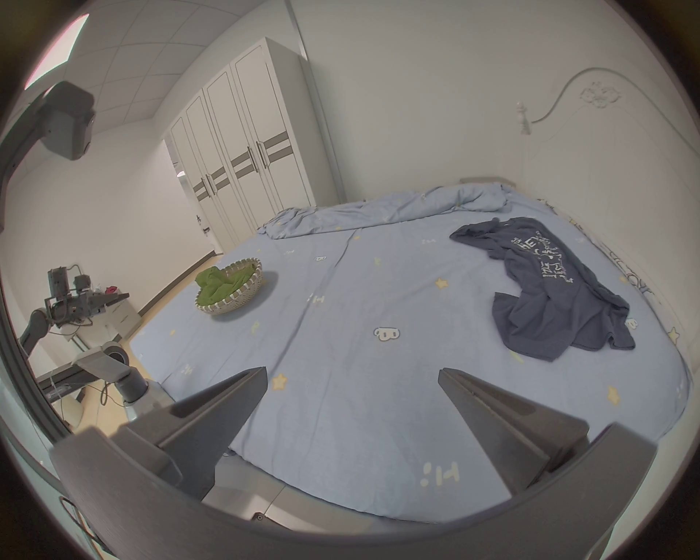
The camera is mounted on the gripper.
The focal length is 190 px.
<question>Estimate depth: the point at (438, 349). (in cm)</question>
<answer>30.6 centimetres</answer>
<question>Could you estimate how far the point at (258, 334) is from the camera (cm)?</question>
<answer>44.6 centimetres</answer>
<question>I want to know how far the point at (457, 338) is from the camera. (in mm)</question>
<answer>310 millimetres</answer>
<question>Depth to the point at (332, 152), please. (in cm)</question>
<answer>162.9 centimetres</answer>
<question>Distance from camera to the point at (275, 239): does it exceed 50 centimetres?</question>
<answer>yes</answer>
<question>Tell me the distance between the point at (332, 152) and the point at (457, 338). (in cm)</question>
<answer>193.2 centimetres</answer>
